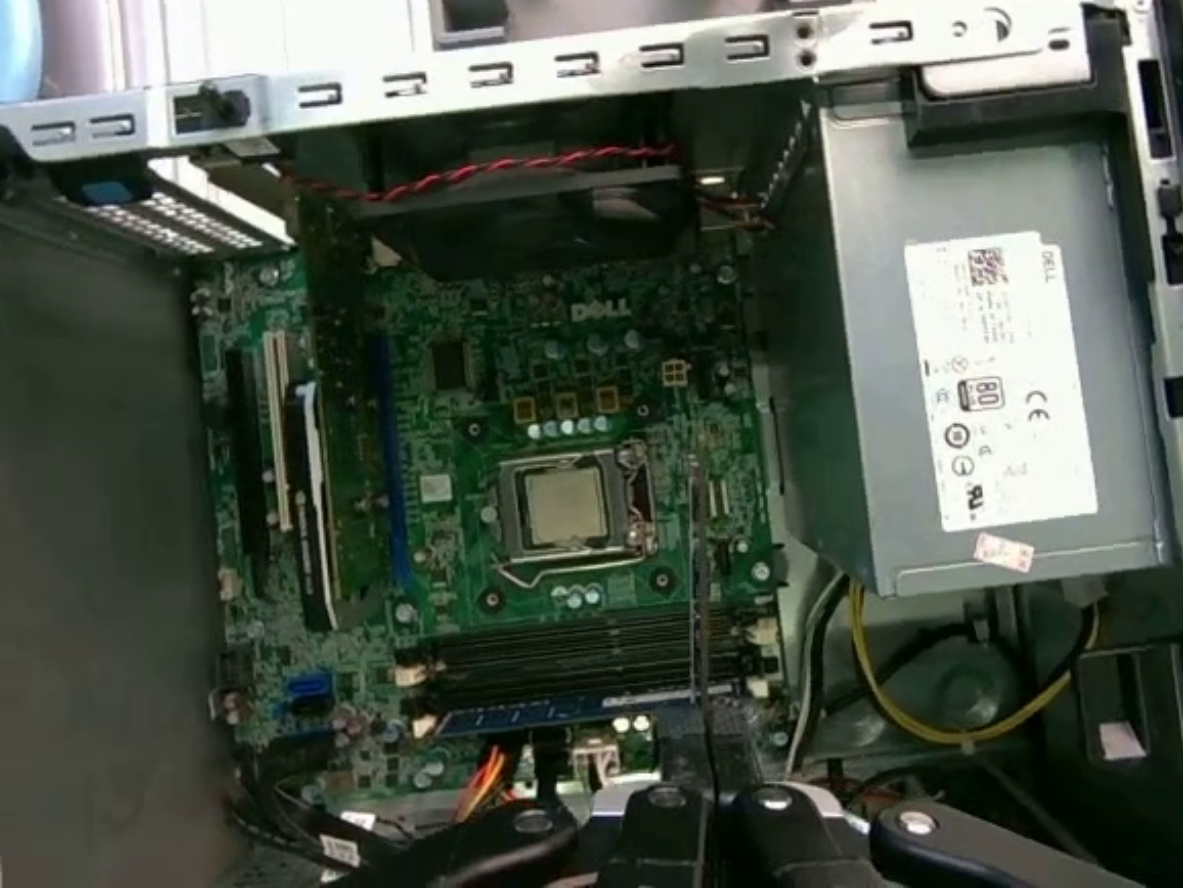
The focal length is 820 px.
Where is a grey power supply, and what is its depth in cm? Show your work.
Position in the image: (965, 375)
Edges: (937, 156), (984, 585)
Apparent size = sqrt((984 - 937)^2 + (585 - 156)^2) = 432 px
Real size ≈ 11.6 cm
Distance from the camera = focal length * real size / apparent size = 820 * 11.6 / 432 = 22.0 cm
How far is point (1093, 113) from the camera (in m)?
0.212
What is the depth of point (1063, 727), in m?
0.324
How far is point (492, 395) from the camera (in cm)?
35.8
